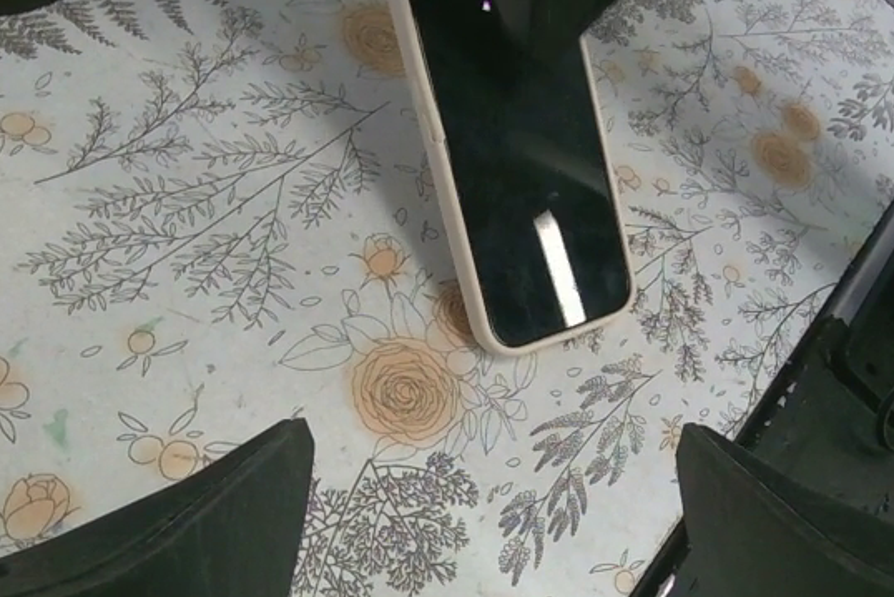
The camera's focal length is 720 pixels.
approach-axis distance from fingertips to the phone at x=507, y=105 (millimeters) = 152
